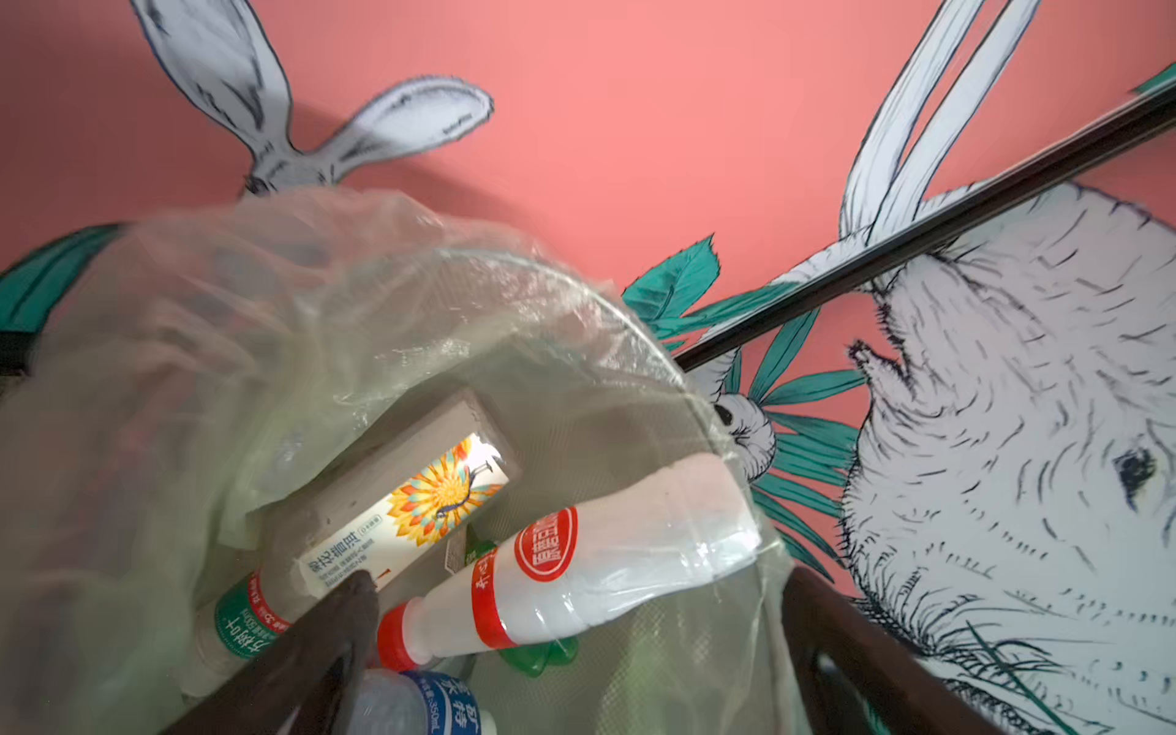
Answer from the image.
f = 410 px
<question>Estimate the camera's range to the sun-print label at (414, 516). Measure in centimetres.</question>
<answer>23.8 cm</answer>
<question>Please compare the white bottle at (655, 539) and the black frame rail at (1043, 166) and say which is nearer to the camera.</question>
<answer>The white bottle</answer>
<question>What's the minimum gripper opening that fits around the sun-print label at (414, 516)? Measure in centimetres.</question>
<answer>3.8 cm</answer>
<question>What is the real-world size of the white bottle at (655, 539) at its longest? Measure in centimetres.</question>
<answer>21.8 cm</answer>
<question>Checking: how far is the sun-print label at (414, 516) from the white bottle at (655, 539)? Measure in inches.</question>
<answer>5.4 in</answer>
